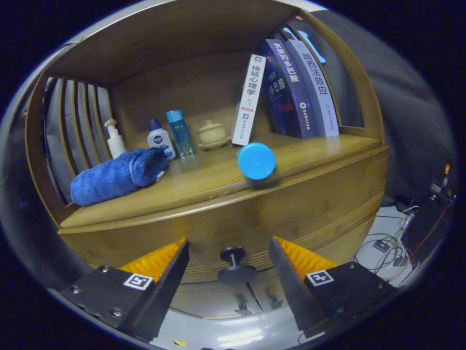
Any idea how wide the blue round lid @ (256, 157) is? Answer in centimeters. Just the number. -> 3.2
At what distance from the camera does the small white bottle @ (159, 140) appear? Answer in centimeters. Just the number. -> 37.4
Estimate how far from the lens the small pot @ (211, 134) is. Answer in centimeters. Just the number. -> 35.2
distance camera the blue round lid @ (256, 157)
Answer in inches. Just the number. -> 5.1
